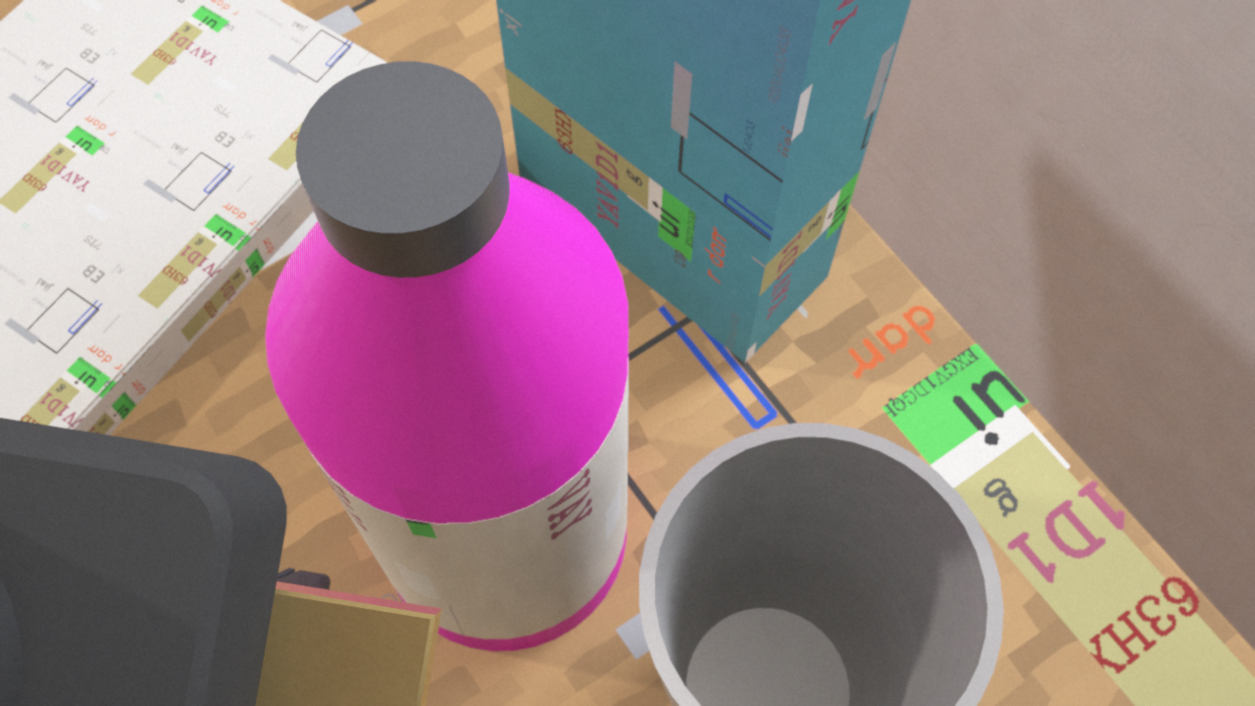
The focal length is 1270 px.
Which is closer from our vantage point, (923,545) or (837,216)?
(923,545)

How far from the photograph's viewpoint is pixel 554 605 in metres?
0.309

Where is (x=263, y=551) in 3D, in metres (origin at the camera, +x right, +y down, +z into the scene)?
(-0.042, 0.023, 0.145)

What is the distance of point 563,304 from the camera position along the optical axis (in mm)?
216

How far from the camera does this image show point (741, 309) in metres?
0.349

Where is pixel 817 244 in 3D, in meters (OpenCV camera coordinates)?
(0.052, -0.030, 0.349)

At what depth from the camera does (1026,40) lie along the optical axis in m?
0.818

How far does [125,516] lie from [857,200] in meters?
1.040

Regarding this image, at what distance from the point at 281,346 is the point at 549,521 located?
0.209ft

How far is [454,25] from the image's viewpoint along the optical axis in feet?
1.402

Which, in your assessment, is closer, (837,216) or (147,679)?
(147,679)

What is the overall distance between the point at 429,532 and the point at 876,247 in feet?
0.650

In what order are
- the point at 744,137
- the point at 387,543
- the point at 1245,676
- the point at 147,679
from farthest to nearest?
the point at 1245,676, the point at 744,137, the point at 387,543, the point at 147,679

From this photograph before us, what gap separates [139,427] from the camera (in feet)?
1.197

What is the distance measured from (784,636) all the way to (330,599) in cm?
20.1

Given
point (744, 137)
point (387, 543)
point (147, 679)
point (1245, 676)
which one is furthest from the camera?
point (1245, 676)

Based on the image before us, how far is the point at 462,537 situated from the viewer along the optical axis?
0.806 feet

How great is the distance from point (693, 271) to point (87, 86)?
0.655 feet

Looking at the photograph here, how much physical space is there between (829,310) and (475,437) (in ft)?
0.622

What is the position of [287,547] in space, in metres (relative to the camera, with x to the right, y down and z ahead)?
(-0.093, 0.054, 0.350)

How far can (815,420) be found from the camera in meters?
0.366

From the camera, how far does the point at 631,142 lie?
325 mm
